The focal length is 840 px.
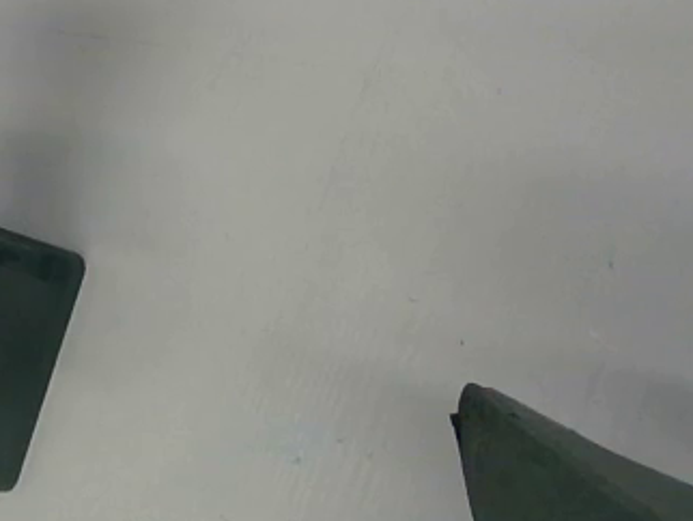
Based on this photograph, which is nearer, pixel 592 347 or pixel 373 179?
pixel 592 347

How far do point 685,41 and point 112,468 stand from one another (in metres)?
0.256

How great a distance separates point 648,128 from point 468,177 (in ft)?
0.186

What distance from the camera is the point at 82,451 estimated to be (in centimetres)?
34.2

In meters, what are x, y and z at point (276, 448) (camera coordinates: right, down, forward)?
(-0.026, 0.069, 0.304)

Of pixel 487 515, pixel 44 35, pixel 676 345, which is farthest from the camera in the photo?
pixel 44 35

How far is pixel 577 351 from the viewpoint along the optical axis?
0.878ft

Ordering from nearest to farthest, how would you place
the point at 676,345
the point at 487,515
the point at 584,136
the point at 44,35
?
the point at 487,515 < the point at 676,345 < the point at 584,136 < the point at 44,35

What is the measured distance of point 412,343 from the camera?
0.291m

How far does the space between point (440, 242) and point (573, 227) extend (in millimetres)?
43

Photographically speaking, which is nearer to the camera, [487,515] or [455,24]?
[487,515]

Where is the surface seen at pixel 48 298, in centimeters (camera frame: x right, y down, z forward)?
(-13.3, 1.7, 36.0)

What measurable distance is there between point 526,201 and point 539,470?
179mm

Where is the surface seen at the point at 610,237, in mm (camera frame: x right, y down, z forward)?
(80, -6, 272)

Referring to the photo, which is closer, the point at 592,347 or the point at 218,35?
the point at 592,347

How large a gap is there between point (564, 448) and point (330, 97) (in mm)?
232

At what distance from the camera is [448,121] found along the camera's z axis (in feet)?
0.997

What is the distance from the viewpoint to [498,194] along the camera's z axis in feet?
0.951

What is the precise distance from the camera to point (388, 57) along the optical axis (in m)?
0.321

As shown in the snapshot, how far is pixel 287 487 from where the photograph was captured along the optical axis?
298mm

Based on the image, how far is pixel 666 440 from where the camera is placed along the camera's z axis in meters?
0.252

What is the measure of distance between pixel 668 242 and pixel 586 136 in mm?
43

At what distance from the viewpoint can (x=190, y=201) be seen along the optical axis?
34.6 centimetres
